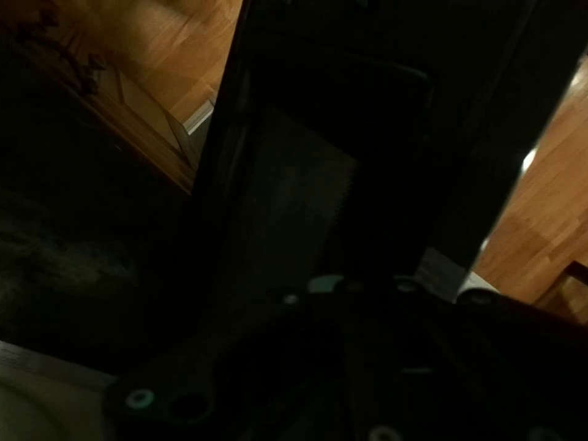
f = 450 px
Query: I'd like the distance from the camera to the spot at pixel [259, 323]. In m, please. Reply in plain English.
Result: In this image, the depth of the spot at pixel [259, 323] is roughly 0.108m.
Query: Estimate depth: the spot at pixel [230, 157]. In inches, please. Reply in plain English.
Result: The distance from the camera to the spot at pixel [230, 157] is 15.6in.
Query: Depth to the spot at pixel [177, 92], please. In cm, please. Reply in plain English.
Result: The spot at pixel [177, 92] lies at roughly 134.2cm from the camera.
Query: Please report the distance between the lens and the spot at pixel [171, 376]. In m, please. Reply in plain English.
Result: The spot at pixel [171, 376] lies at roughly 0.090m from the camera.
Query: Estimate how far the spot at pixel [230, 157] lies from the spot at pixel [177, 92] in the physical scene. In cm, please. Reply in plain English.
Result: The estimated distance from the spot at pixel [230, 157] to the spot at pixel [177, 92] is 104.3cm.
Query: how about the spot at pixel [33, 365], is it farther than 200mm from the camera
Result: yes
